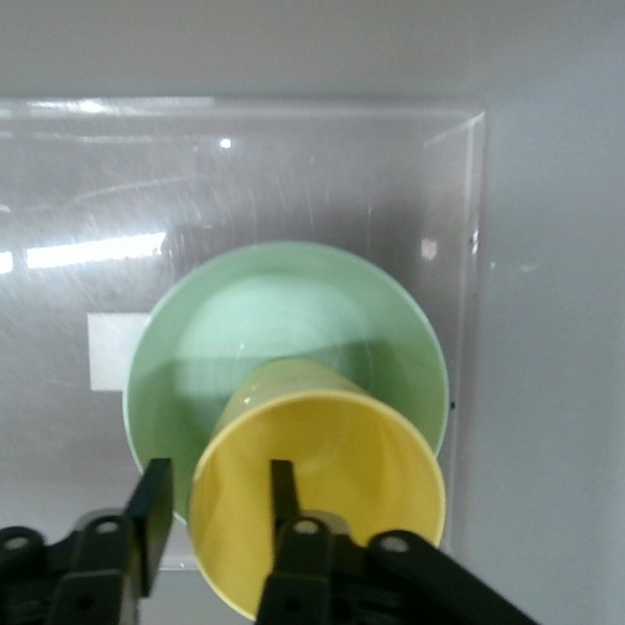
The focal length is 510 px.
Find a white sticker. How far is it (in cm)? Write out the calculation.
Pixel: (110, 352)
Edge pixels: (118, 313), (118, 392)
Apparent size = 392 - 313 = 79 px
True size ≈ 3.8 cm
Depth = focal length × true size / apparent size = 510 × 3.8 / 79 = 24.5 cm
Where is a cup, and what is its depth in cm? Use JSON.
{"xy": [337, 456], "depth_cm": 22.3}
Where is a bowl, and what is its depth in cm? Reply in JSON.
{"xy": [272, 326], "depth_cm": 23.2}
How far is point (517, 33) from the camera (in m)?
0.15
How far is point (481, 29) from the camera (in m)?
0.15
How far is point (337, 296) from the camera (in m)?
0.23
